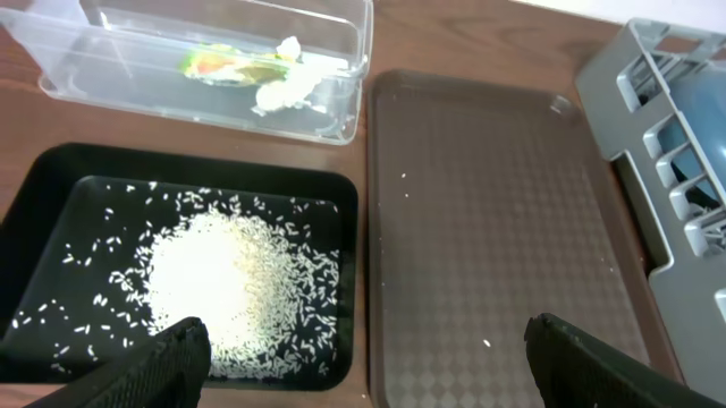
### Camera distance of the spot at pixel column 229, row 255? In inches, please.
13.0 inches

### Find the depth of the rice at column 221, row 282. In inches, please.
12.5 inches

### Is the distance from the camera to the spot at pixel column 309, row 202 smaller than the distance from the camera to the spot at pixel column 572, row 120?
yep

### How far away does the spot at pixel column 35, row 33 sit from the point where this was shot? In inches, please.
12.0 inches

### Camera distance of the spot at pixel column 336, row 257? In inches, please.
13.8 inches

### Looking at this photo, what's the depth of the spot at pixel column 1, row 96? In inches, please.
14.4 inches

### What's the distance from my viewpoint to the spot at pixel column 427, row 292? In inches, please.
13.8 inches

